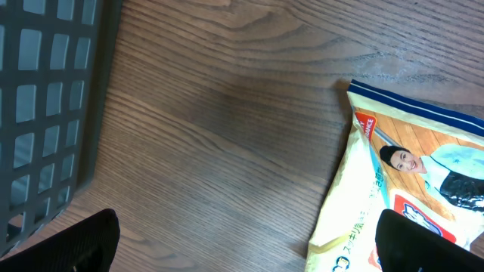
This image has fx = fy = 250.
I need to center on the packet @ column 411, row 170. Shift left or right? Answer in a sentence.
The packet @ column 411, row 170 lies to the gripper's right.
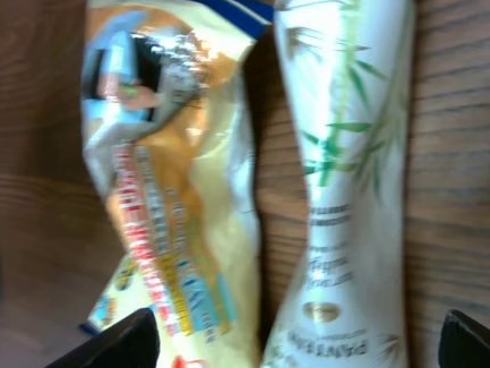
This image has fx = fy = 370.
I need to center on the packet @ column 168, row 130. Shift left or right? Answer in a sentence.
The packet @ column 168, row 130 lies to the gripper's left.
